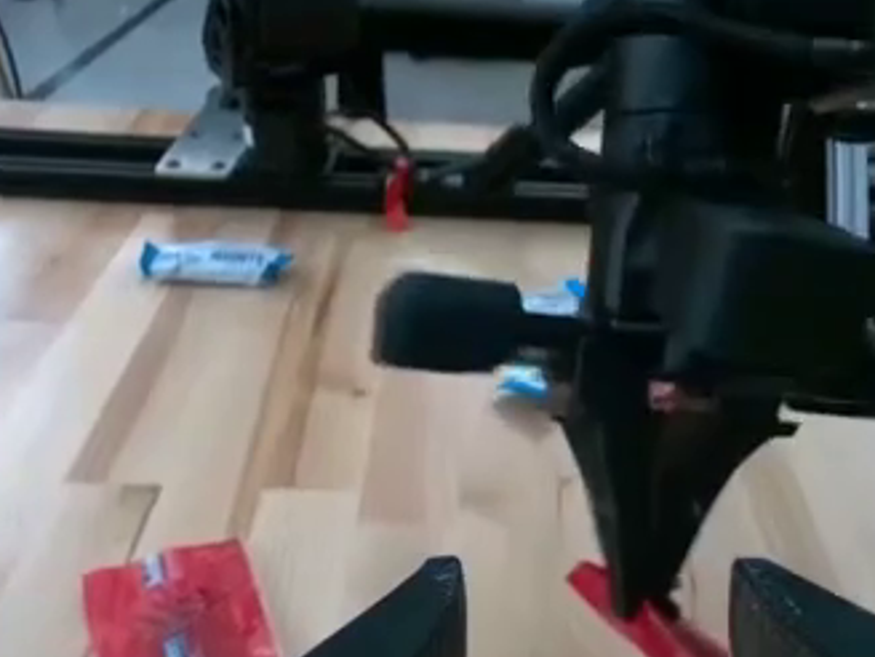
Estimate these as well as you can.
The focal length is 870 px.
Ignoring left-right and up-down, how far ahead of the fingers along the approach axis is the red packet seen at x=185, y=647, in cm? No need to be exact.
17

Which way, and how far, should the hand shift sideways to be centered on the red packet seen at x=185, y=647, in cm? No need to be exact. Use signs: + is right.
-13

